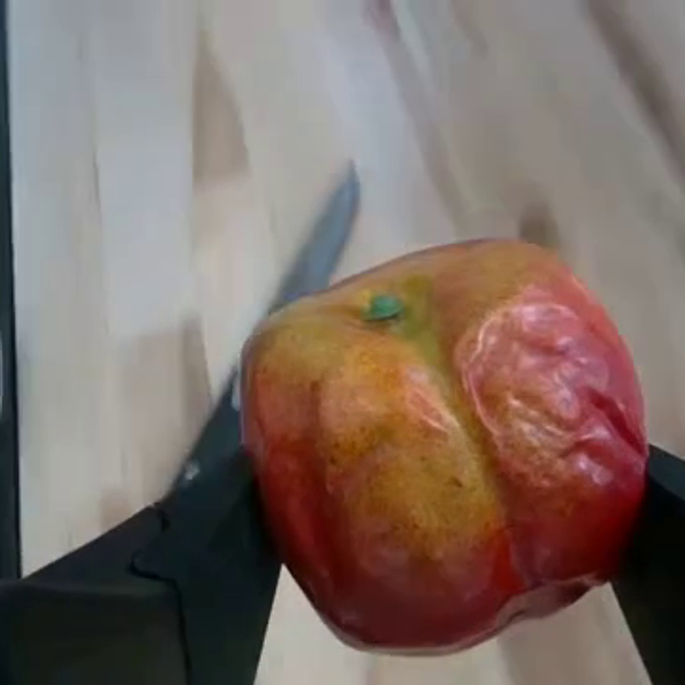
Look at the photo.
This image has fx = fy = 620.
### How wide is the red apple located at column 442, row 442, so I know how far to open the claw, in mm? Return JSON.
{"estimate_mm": 54}

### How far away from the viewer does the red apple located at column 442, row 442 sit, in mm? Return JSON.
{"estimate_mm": 76}

